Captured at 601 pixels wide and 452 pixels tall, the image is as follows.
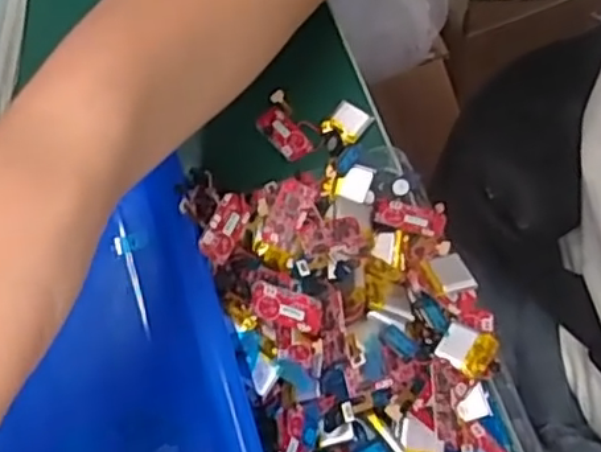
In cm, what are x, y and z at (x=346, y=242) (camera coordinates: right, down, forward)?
(2.0, 0.7, 32.6)

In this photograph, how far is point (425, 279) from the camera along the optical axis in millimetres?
317

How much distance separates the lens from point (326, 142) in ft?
1.180

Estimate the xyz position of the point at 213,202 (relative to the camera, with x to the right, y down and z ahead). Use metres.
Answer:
(-0.036, -0.010, 0.320)

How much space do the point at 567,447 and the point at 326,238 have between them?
222 millimetres

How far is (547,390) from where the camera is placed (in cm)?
47.8

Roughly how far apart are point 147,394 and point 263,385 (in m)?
0.048

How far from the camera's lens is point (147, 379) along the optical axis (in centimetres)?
32.2

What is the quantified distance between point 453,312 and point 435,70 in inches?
23.12

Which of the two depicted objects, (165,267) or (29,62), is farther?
(29,62)

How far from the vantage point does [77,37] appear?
0.761ft

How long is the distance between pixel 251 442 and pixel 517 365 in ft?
0.781

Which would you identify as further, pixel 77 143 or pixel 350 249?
pixel 350 249

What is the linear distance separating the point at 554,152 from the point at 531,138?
0.015m

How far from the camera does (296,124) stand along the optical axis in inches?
14.47

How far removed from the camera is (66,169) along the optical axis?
0.187m

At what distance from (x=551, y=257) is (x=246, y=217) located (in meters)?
0.201

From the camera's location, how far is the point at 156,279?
0.331 meters

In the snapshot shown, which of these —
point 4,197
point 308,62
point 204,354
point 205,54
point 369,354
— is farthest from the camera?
point 308,62

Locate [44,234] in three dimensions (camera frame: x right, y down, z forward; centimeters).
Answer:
(-5.9, 0.2, 17.9)

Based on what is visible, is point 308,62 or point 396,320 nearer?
point 396,320

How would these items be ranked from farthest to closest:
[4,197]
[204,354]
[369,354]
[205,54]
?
[204,354] > [369,354] > [205,54] > [4,197]

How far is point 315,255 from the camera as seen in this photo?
31.6 cm
